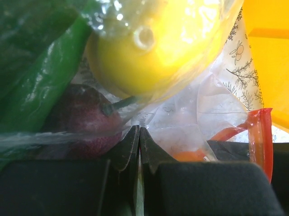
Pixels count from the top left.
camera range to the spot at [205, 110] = 8.0in
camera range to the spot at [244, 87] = 8.7in
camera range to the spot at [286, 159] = 5.6in
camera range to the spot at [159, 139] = 7.3in
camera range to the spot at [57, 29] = 3.4in
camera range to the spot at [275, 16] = 5.7in
